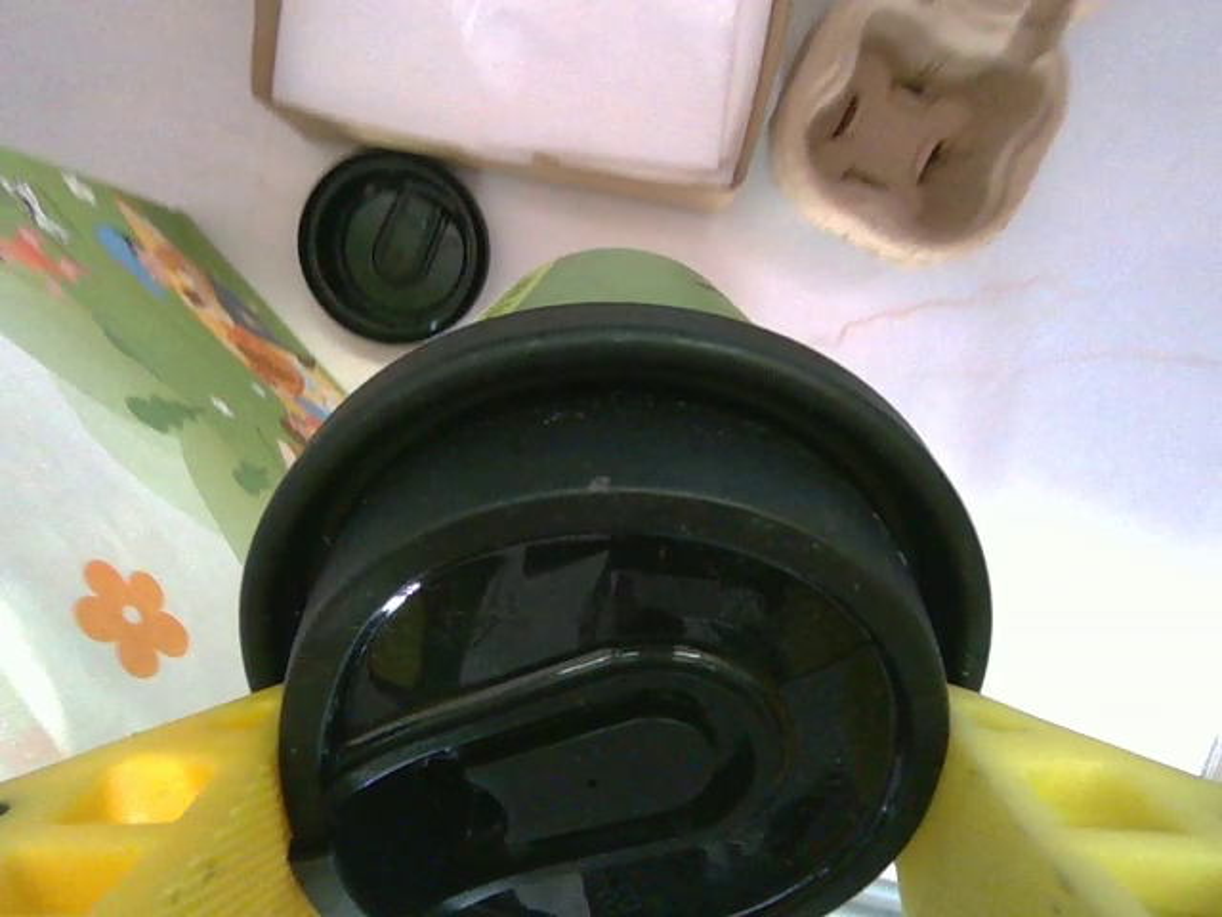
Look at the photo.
**Sorting the image centre and the lid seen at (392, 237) by x descending, which comes first, the centre or the object?**
the centre

**Moving the lid the least distance sideways to touch a side border, which border, left or right, would it touch?**
left

